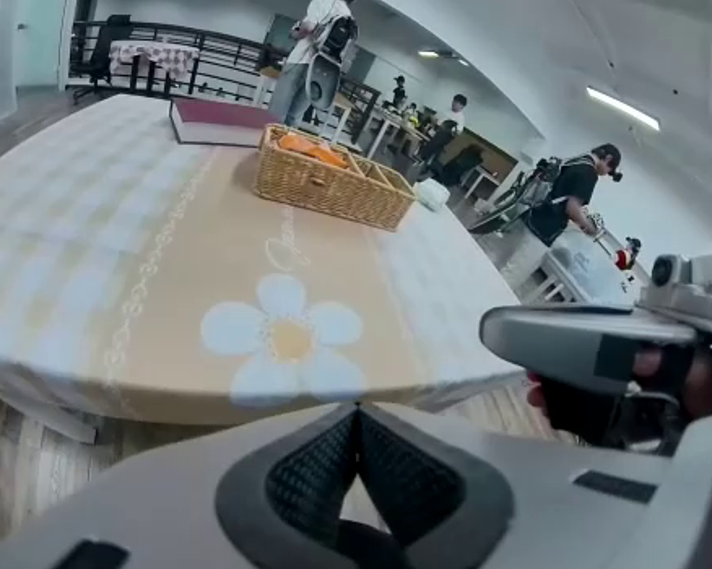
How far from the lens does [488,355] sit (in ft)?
1.228

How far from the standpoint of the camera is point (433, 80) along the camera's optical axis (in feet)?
12.769

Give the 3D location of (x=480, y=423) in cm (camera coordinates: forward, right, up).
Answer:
(122.6, 72.8, -82.0)

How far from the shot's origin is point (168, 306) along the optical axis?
20.0 centimetres

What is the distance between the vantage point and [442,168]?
11.806 ft

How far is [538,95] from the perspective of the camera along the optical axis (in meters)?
3.130

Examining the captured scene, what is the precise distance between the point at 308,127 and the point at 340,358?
12.414 ft

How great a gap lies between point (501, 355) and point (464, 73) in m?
5.730

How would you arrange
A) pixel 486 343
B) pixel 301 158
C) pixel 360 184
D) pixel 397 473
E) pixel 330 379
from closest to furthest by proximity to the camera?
pixel 397 473
pixel 486 343
pixel 330 379
pixel 301 158
pixel 360 184

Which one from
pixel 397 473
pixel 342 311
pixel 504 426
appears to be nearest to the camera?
pixel 397 473

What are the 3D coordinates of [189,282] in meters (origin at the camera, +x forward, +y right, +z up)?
(0.228, -0.174, 0.003)

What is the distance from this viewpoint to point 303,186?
39.1 centimetres

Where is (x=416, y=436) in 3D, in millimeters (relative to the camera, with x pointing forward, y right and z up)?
(74, 21, -52)

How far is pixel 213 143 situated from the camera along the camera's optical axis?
44.6 cm

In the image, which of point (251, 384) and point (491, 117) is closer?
point (251, 384)

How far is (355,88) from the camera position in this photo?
3.236 meters

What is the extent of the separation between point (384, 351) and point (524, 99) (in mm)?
5421

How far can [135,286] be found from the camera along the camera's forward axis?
19.3 cm

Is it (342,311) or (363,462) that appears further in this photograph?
(342,311)

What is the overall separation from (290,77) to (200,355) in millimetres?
2325

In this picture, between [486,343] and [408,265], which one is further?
[408,265]

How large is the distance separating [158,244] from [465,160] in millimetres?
4190

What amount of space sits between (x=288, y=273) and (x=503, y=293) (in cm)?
55.0
